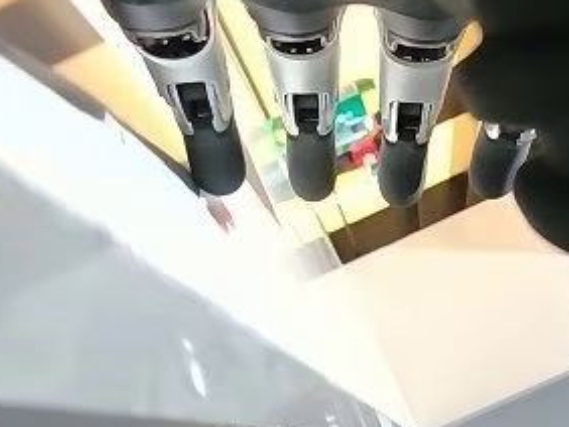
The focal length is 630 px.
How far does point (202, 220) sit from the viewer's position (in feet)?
0.62

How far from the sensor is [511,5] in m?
0.07

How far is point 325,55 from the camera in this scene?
0.15m

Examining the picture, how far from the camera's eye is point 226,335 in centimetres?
18.0

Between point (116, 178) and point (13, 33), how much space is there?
1.58 inches

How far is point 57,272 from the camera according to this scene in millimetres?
111

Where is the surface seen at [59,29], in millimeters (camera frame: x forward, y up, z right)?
(164, 43, -53)

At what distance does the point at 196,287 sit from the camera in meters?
0.15

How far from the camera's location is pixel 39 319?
12.2 centimetres

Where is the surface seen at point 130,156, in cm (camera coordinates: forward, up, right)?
(13.9, 1.1, -3.2)

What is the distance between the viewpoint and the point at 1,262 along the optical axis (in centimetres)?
10.2

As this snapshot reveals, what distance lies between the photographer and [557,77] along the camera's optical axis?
6.5 cm

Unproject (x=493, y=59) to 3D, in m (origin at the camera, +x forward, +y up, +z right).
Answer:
(0.071, 0.017, 0.023)

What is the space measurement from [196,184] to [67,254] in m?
0.08
